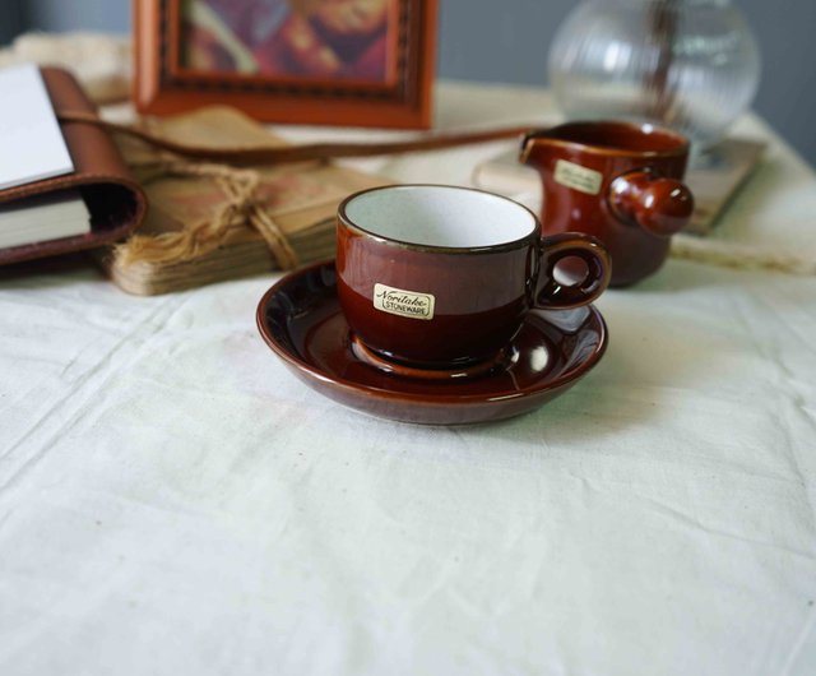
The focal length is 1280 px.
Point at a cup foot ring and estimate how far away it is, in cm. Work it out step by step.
Pixel: (429, 370)
Edges: (355, 356), (504, 367)
Size in pixels = sqrt((504 - 355)**2 + (367 - 356)**2) = 149 px
Physical size ~ 6.2 cm
Distance from the camera = focal length * physical size / size in pixels = 1280 * 6.2 / 149 = 53.3 cm
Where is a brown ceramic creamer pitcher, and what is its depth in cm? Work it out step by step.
Pixel: (613, 189)
Edges: (533, 132), (672, 234)
Size in pixels = sqrt((672 - 533)**2 + (234 - 132)**2) = 172 px
Physical size ~ 8.4 cm
Distance from the camera = focal length * physical size / size in pixels = 1280 * 8.4 / 172 = 62.5 cm
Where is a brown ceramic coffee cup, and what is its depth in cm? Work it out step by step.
Pixel: (451, 272)
Edges: (337, 269), (607, 274)
Size in pixels = sqrt((607 - 337)**2 + (274 - 269)**2) = 270 px
Physical size ~ 10.8 cm
Distance from the camera = focal length * physical size / size in pixels = 1280 * 10.8 / 270 = 51.2 cm
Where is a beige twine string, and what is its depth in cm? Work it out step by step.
Pixel: (213, 225)
Edges: (116, 248), (268, 212)
Size in pixels = sqrt((268 - 116)**2 + (248 - 212)**2) = 156 px
Physical size ~ 7.6 cm
Distance from the camera = focal length * physical size / size in pixels = 1280 * 7.6 / 156 = 62.4 cm
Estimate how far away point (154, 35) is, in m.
0.853
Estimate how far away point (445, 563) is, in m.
0.445
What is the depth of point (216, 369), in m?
0.541
